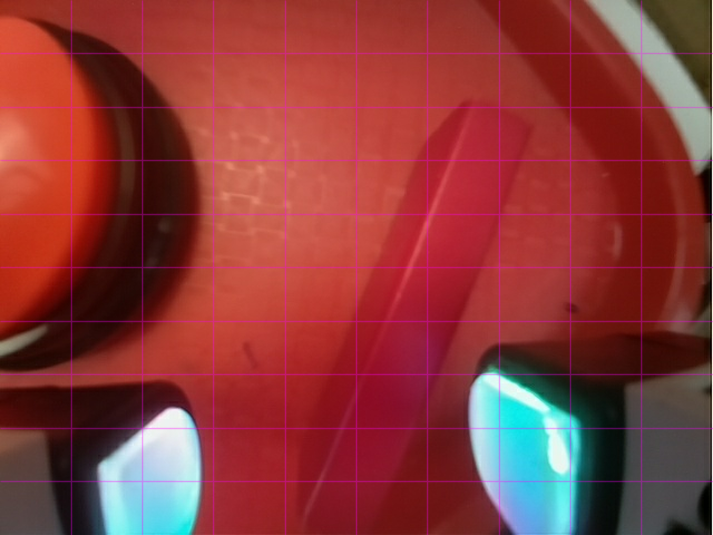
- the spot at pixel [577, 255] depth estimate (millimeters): 104
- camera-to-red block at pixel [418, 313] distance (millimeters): 73
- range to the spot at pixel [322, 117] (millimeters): 99
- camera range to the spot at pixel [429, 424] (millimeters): 100
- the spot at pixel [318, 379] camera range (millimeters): 97
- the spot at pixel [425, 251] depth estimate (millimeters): 73
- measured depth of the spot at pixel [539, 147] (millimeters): 103
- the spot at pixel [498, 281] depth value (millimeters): 102
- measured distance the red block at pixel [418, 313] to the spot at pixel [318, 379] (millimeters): 38
